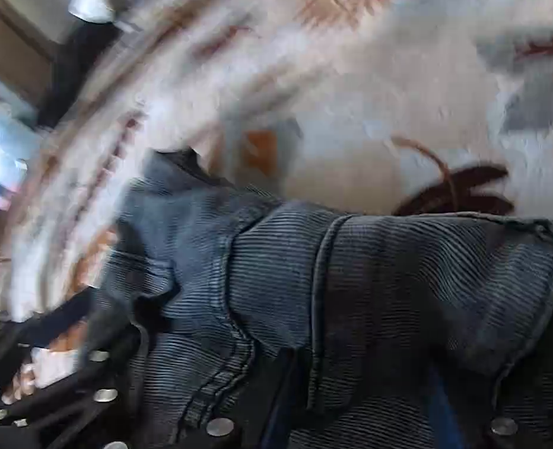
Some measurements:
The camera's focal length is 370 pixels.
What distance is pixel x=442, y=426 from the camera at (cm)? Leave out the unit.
7.4
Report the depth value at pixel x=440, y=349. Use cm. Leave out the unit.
9.9
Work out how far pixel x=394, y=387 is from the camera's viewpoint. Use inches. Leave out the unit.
4.2
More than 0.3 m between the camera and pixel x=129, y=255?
No.
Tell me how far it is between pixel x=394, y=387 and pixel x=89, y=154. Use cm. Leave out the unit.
48.1
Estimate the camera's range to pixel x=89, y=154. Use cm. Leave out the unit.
45.0
